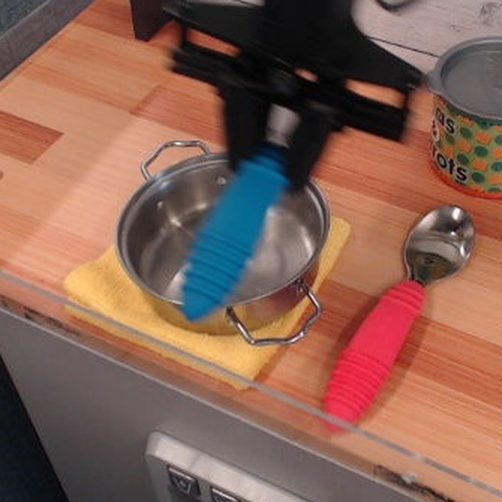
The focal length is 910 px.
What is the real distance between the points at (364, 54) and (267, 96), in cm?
4.4
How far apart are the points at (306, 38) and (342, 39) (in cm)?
2.5
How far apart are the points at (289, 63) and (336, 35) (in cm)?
2.1
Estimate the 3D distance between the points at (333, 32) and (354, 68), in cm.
1.7
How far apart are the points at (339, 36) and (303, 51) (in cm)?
2.1
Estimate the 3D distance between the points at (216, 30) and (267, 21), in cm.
2.4
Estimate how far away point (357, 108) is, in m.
0.358
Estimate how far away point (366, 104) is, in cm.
36.0
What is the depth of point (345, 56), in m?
0.350
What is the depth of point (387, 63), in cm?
35.1
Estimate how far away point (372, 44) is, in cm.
35.9
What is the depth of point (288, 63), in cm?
34.4
